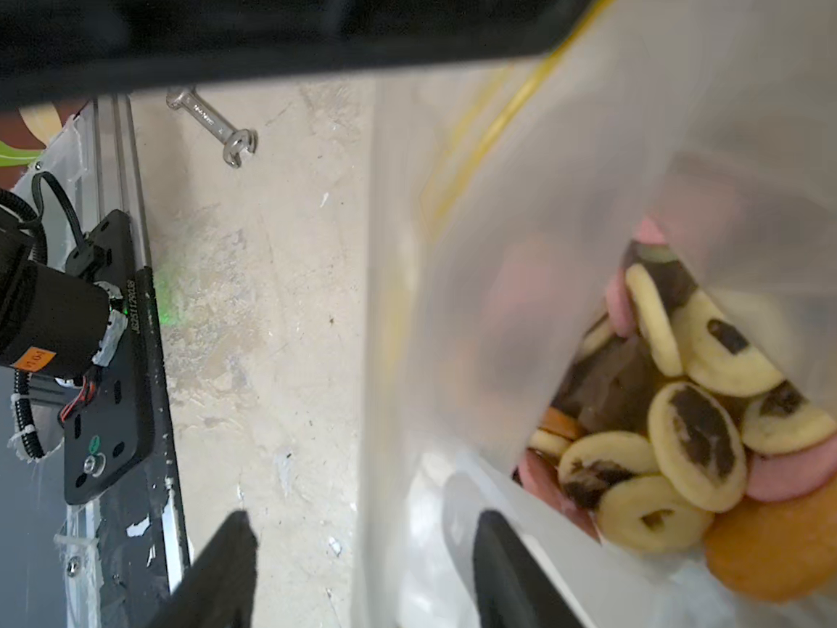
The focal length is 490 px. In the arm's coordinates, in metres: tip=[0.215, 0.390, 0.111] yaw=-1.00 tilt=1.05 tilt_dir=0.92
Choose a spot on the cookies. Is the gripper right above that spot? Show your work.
Cookies: pixel (700, 429)
Going straight down, the gripper lands at: (512, 540)
Error right in the image ≈ 0.063 m
Error up in the image ≈ 0.024 m
Image right, in the arm's axes = (cos(yaw), sin(yaw)) = (cos(-1.00), sin(-1.00)) = (0.540, -0.841)
Image up, in the arm's axes = (-sin(yaw), cos(yaw)) = (0.841, 0.540)
Move = error right × image right + error up × image up = 0.063 × (0.540, -0.841) + 0.024 × (0.841, 0.540) = (0.054, -0.040) m
Goal = tip + move = (0.215, 0.390) + (0.054, -0.040) = (0.269, 0.350) m
Length of the move = √(0.054² + (-0.040)²) = 0.067 m
Lined up (within 0.02 m)? 0.067 ≥ 0.02, so no
